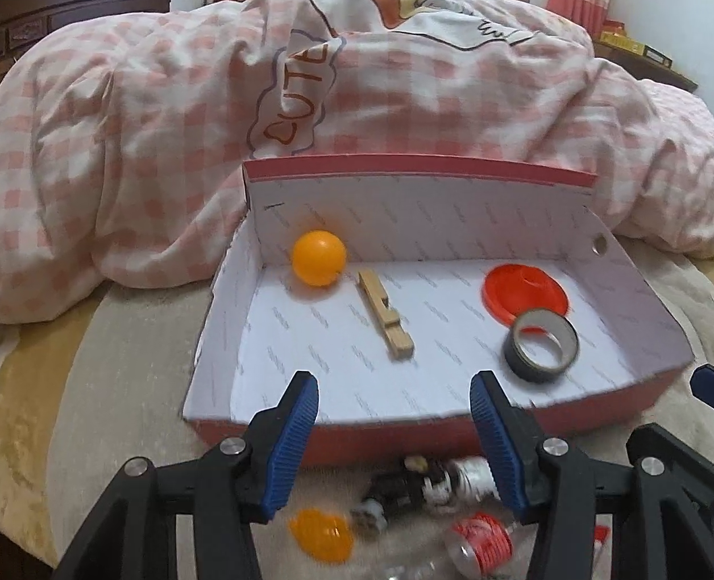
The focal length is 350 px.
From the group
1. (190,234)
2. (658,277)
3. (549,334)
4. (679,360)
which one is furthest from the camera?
(658,277)

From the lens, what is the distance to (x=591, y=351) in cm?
20.5

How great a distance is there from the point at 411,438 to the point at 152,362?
18.4 centimetres

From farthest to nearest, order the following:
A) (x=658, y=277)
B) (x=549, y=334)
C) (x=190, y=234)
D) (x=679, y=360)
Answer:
(x=658, y=277) → (x=190, y=234) → (x=549, y=334) → (x=679, y=360)

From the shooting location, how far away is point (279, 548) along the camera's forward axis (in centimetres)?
13.7

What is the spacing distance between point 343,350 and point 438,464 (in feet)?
0.311

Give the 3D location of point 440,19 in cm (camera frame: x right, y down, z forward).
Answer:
(6.5, -23.6, 22.8)

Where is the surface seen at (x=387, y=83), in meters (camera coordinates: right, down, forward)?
(0.019, -0.148, 0.218)

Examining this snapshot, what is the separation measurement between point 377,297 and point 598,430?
175 millimetres

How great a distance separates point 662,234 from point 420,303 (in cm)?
28.1

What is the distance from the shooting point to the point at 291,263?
0.278m

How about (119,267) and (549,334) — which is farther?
(119,267)

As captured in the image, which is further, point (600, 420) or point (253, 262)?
point (253, 262)

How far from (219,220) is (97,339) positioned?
5.58 inches

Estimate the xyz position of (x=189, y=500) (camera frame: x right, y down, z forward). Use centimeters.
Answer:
(-4.1, 5.0, 6.5)

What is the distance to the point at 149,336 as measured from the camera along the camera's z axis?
22.7 centimetres

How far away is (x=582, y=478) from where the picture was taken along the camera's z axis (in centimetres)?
5.8

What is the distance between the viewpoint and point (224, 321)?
192 mm

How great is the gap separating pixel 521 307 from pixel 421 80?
7.15 inches

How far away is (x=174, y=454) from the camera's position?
0.550ft

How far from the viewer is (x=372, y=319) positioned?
0.233 meters

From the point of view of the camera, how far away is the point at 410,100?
22.0 cm
